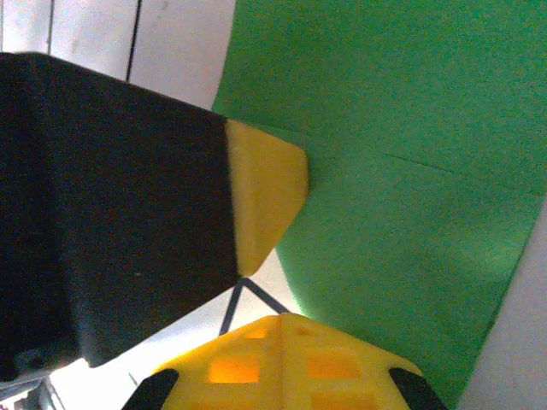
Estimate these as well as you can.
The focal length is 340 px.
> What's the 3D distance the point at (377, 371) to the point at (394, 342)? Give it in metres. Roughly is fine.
distance from the point at (377, 371) to the point at (394, 342) is roughly 0.03 metres
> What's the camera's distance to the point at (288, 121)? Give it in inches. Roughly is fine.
Looking through the camera, the point at (288, 121) is about 4 inches away.
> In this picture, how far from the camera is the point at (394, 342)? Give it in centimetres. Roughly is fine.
In camera coordinates, the point at (394, 342) has a depth of 9 centimetres.
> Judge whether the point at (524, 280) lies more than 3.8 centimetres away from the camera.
Yep
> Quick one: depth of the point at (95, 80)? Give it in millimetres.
The point at (95, 80) is at a depth of 55 millimetres.
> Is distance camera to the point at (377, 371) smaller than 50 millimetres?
Nope
